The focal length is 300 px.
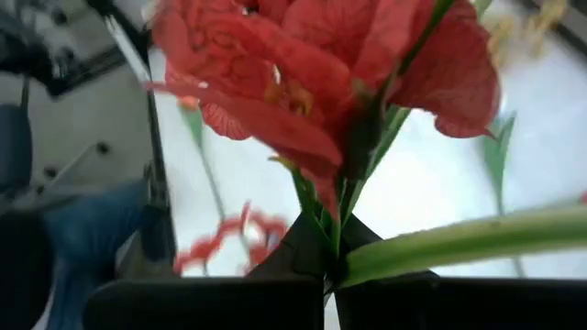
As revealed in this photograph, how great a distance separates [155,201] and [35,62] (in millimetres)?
506

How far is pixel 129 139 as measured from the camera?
1844 millimetres

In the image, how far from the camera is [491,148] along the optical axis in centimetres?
42.7

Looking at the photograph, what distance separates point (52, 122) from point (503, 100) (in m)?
2.691

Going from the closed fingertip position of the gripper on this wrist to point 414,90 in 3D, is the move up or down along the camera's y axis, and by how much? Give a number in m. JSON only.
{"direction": "up", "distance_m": 0.039}

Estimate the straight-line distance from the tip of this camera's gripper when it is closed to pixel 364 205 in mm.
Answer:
352

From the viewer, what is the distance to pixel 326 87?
73 millimetres

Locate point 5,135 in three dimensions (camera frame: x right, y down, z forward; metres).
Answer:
(-1.266, -0.134, 1.273)

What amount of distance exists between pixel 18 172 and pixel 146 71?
1.003 metres

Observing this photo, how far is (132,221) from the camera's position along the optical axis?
3.275 feet

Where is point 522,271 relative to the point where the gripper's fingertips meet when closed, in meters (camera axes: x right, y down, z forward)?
(0.266, 0.111, 0.249)

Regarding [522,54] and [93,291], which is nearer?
[522,54]

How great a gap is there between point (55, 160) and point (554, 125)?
8.184 feet

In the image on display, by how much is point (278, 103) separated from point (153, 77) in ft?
2.441

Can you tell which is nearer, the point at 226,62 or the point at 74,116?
the point at 226,62

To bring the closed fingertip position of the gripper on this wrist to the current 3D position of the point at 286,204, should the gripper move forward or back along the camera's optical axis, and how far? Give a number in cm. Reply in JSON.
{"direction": "forward", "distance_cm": 37.2}

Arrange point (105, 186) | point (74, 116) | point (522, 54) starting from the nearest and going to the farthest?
point (522, 54) < point (105, 186) < point (74, 116)

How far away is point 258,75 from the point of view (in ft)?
0.245

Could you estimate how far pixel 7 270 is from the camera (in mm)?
698

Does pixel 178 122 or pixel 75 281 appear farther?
pixel 75 281

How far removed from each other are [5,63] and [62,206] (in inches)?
17.64

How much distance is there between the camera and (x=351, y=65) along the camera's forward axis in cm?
7.5

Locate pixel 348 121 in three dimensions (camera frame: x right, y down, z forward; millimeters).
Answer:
(13, -11, 75)

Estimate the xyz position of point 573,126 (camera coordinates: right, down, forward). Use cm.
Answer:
(38.9, -5.5, 41.0)

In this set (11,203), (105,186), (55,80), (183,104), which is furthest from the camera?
(105,186)

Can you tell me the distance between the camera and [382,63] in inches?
2.82

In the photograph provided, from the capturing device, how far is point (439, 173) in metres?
0.435
